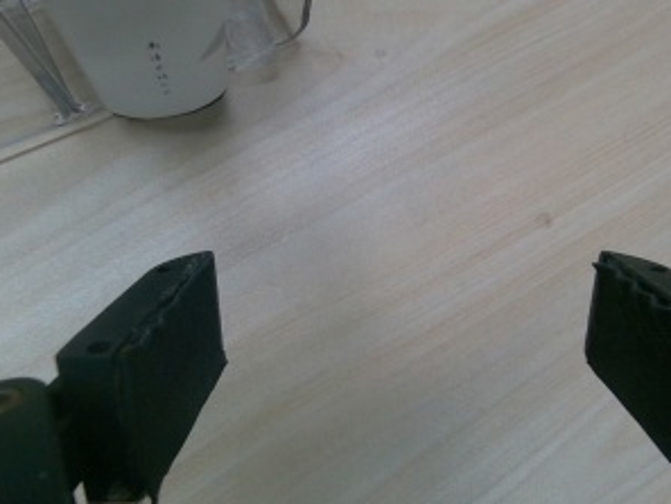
Seen from the camera, the spot at (303,290) lies at a depth of 0.157 m.
distance from the spot at (559,247) to the spot at (64,143) is roughly 0.168 m
From the viewpoint of this photo, the spot at (111,374) is 0.063 m away.
Along the camera's viewing axis, the spot at (559,247) is 0.173 m out.
The spot at (154,197) sits 0.155 m from the camera.
The spot at (64,143) has a depth from the camera of 0.154 m.
The z-distance from the camera to the spot at (466,448) is 0.156 m.
The estimated depth of the spot at (543,163) from the camera is 0.178 m.
